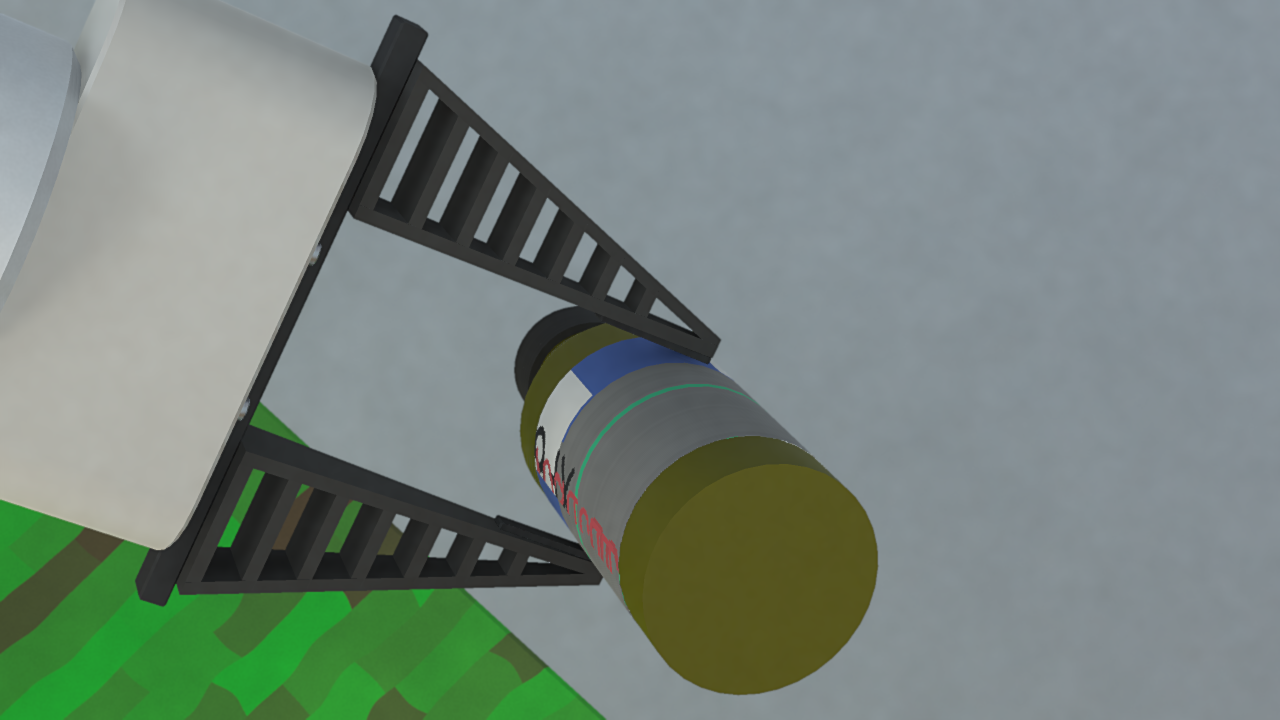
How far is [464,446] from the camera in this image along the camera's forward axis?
1.627 m

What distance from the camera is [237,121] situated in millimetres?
405

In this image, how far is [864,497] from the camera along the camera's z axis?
161.0 cm

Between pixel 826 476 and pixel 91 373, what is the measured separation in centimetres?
14.0

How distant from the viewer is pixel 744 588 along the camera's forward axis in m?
0.416

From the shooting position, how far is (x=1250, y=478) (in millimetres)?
1613

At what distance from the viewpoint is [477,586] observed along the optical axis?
46.5cm

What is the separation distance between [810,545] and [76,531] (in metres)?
0.470

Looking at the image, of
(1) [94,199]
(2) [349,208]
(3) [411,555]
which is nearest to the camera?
(1) [94,199]

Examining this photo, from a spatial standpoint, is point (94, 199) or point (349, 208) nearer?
point (94, 199)

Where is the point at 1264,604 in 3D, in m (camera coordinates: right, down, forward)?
(0.451, 0.176, 1.577)

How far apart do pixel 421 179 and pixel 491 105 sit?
4.312 feet

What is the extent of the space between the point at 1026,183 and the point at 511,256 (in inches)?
51.62

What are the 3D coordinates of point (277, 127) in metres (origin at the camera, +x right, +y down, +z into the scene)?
(-0.068, -0.043, 0.408)

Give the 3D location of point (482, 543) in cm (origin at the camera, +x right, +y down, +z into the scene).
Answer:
(-3.3, 3.9, 46.2)

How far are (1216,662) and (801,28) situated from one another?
1.945ft

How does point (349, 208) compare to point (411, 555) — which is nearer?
point (349, 208)

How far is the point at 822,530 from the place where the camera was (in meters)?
0.417

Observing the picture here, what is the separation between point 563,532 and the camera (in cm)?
160.1

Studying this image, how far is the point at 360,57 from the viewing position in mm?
1752

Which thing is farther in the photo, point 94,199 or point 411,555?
point 411,555

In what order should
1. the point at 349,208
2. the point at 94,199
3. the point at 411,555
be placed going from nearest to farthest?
the point at 94,199, the point at 349,208, the point at 411,555
